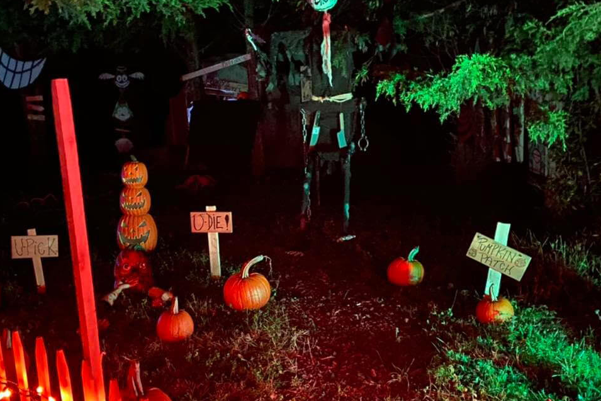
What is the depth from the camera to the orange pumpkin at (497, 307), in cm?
483.6
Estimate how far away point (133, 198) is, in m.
5.309
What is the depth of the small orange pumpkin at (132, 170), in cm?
521.5
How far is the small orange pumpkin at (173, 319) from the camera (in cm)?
473.0
